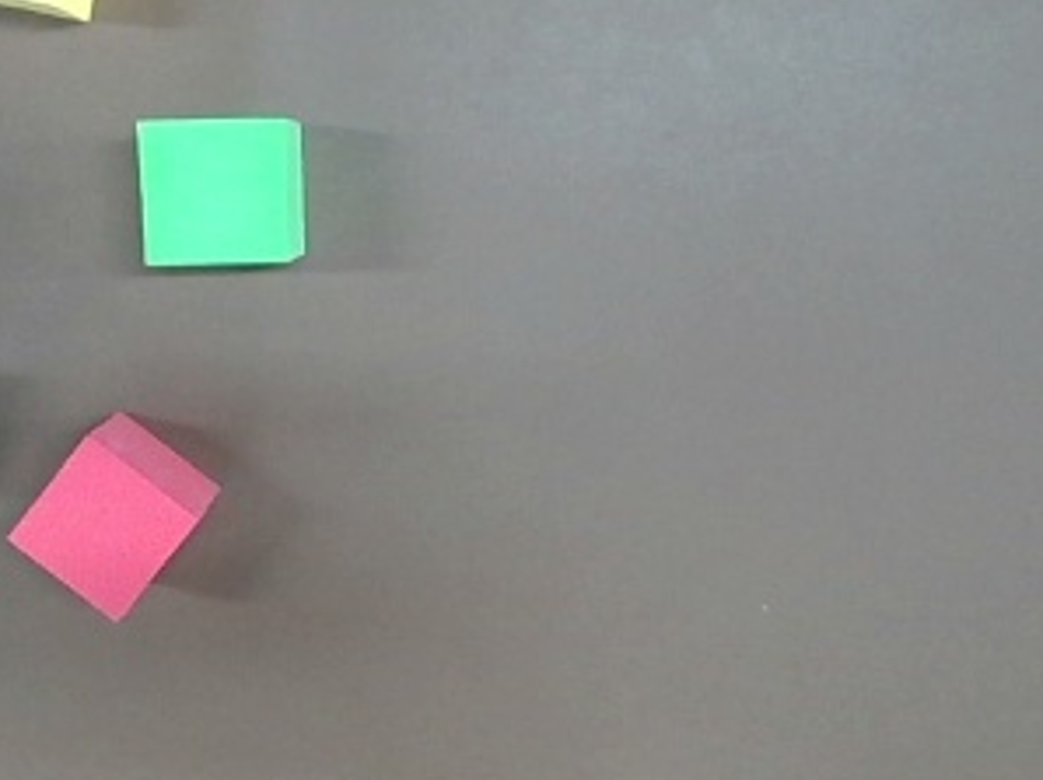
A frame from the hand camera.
### Which side of the image should the red block at column 103, row 526 move toward to become horizontally centred?
1. left
2. right
2

### Hey, quick question: would the green cube at column 222, row 176 be narrow enough for the gripper if the fingers open to 10 cm?
1. Yes
2. No
1

### is a 11 cm opening between the fingers wide enough for the red block at column 103, row 526?
1. Yes
2. No
1

### To be centred horizontally in the shot, must the green cube at column 222, row 176 move to the right or to the left?
1. left
2. right
2

### With respect to the picture, does the red block at column 103, row 526 head down or up to reach the green cube at column 222, row 176?
1. up
2. down
1

